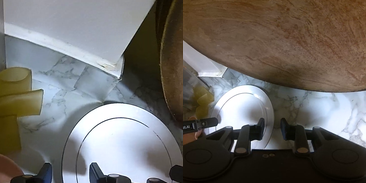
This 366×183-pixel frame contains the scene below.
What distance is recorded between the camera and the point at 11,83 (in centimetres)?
15.6

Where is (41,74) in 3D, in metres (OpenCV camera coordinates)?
(-0.056, -0.020, 0.204)

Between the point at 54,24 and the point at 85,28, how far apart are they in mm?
30

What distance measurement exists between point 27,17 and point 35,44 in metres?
0.029

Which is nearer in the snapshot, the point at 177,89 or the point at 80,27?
the point at 80,27

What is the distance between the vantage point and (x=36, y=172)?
0.156 metres

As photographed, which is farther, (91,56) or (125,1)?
(91,56)

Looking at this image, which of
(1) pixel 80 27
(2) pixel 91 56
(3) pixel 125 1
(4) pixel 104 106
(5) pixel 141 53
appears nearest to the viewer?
(3) pixel 125 1

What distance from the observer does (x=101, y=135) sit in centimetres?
20.0

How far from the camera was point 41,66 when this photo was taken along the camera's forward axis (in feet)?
0.640

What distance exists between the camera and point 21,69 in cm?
16.8

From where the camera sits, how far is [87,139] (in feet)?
0.625

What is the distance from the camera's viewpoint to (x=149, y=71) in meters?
0.278

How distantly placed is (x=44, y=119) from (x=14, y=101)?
42 mm

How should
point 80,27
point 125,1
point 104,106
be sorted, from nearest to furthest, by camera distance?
point 125,1
point 80,27
point 104,106

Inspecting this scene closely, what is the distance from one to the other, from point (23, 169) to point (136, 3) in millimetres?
175

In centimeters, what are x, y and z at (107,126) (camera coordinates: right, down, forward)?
(1.9, 3.9, 20.7)

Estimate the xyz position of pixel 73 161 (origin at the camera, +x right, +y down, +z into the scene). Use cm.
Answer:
(-1.7, 6.8, 17.1)

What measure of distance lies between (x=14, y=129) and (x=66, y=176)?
67 mm

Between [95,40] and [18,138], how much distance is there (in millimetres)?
117

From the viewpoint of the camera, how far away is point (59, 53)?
17.7cm

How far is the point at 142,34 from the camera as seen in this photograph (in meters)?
0.225

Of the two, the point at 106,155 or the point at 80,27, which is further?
the point at 106,155
